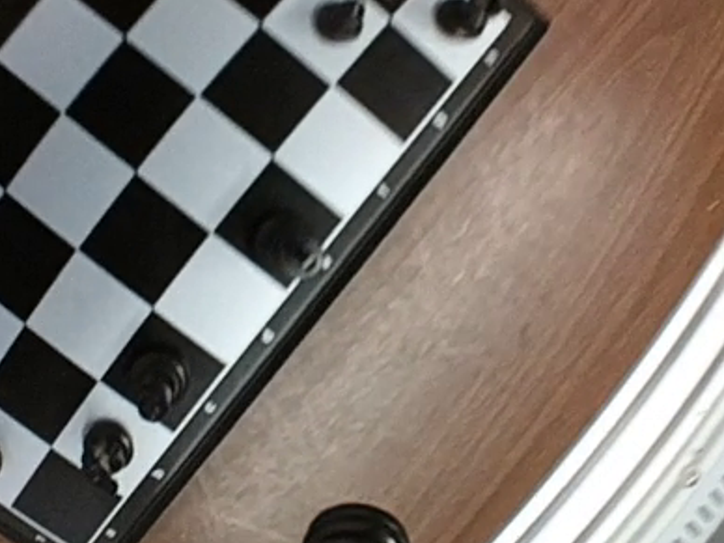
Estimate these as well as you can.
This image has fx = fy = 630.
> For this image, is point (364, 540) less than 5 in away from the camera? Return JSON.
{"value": true}
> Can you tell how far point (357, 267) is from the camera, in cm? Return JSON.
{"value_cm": 21.4}
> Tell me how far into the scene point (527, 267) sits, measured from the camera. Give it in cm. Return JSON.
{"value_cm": 24.9}
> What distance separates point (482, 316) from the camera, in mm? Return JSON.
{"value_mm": 246}
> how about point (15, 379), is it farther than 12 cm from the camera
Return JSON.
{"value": true}
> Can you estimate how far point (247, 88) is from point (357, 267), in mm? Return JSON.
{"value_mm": 70}
